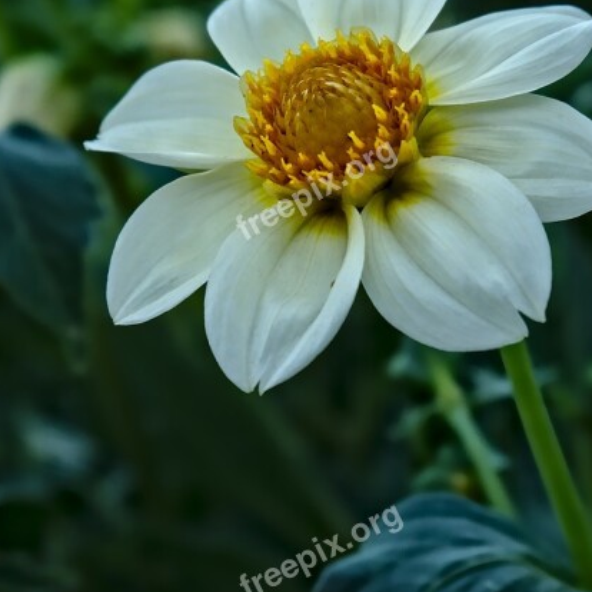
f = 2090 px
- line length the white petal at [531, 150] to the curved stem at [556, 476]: 0.050 metres
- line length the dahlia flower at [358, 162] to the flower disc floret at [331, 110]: 0.009 metres
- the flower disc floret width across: 0.027 metres
